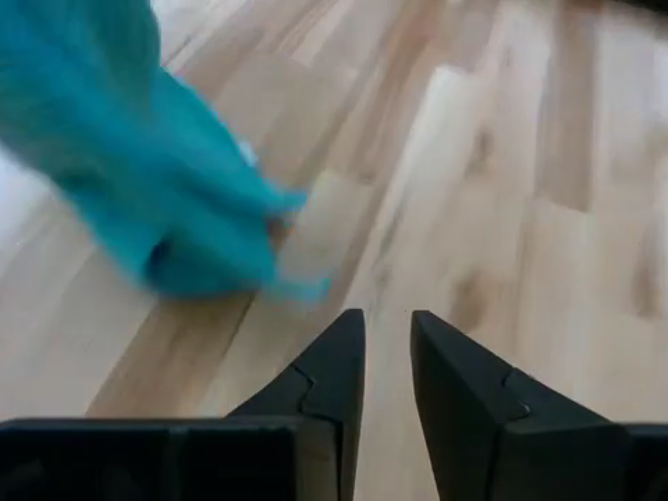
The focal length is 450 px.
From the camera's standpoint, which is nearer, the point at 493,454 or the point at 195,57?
the point at 493,454

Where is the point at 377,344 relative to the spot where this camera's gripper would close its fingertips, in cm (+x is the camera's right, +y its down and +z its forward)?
(0.8, 2.8, 12.2)

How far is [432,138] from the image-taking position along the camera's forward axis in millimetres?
313

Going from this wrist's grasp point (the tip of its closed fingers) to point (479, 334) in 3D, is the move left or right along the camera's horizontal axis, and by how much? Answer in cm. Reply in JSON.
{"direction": "right", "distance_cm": 6.4}

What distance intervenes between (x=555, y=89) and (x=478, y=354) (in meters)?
0.356

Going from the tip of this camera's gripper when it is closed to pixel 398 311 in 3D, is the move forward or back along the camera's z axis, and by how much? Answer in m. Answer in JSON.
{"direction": "forward", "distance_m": 0.133}

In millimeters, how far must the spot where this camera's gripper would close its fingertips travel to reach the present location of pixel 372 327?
128

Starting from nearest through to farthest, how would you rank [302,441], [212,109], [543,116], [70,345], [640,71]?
[302,441], [70,345], [212,109], [543,116], [640,71]

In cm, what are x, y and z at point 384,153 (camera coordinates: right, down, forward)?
(3.4, -6.4, 30.1)

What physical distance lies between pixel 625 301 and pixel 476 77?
20.4 centimetres

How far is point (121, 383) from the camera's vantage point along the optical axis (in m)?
0.207

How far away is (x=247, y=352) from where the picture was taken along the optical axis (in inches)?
8.68

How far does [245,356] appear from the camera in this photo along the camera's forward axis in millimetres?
219

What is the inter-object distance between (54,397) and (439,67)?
0.334 m

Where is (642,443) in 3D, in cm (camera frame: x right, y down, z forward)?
(2.4, 1.5, 3.4)

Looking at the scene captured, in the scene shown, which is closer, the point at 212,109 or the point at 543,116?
the point at 212,109

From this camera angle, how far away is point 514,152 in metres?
0.317

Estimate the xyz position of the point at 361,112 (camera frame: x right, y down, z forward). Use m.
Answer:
(0.020, -0.098, 0.319)

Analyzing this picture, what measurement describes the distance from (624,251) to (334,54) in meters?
0.249

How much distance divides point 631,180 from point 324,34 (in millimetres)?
258

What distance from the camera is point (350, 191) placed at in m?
0.280

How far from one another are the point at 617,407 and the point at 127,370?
0.245 metres

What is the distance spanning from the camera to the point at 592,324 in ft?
0.823

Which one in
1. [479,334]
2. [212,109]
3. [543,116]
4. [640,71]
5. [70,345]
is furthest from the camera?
[640,71]

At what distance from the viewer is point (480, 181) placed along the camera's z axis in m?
0.298

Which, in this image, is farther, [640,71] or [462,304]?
[640,71]

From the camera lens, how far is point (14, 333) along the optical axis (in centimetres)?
21.3
